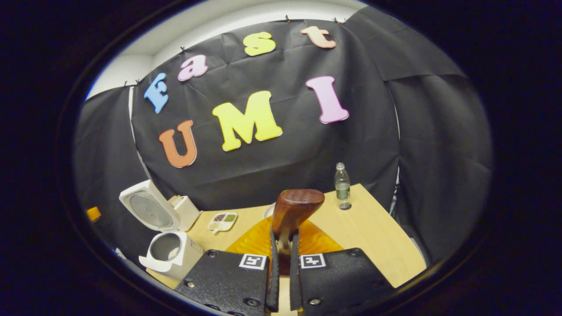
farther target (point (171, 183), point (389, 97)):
point (171, 183)
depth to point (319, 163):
749 millimeters
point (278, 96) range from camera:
689 millimeters
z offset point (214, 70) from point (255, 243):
546 millimeters
